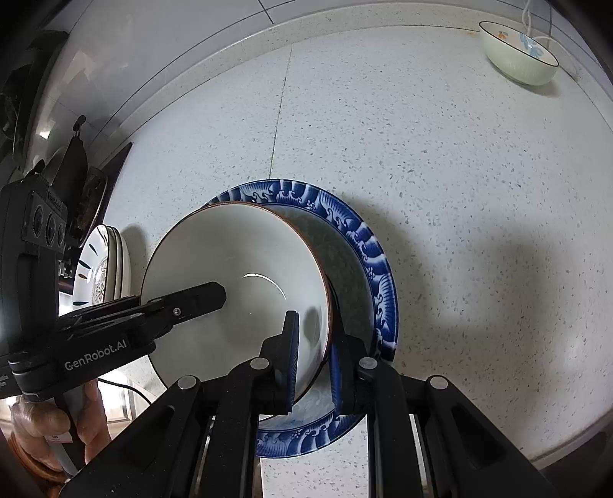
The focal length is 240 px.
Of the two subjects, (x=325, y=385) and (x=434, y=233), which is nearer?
(x=325, y=385)

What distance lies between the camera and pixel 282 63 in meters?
0.301

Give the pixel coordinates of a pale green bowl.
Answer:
(517, 54)

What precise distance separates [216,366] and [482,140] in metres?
0.290

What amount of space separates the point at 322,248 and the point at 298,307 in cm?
3.9

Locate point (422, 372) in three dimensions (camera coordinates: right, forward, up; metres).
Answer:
(0.071, 0.123, -0.071)

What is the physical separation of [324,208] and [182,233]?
0.315 ft

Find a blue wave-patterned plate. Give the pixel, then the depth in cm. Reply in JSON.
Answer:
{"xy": [360, 238], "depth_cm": 11.2}

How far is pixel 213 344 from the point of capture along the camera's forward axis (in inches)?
6.41

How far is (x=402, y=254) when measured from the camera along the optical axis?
0.499 ft

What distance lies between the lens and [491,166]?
0.140m

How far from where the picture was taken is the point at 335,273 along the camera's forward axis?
141 mm

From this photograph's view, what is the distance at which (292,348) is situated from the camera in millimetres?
93

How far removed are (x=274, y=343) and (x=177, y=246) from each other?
0.103 metres

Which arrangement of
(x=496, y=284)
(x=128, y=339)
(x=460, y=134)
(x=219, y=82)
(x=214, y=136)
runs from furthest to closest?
(x=219, y=82), (x=214, y=136), (x=460, y=134), (x=496, y=284), (x=128, y=339)

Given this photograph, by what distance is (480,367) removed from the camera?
108 mm

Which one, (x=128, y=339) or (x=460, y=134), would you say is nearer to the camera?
(x=128, y=339)

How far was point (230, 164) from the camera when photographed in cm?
26.0

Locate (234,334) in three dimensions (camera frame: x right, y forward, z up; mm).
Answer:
(-54, 164, -57)
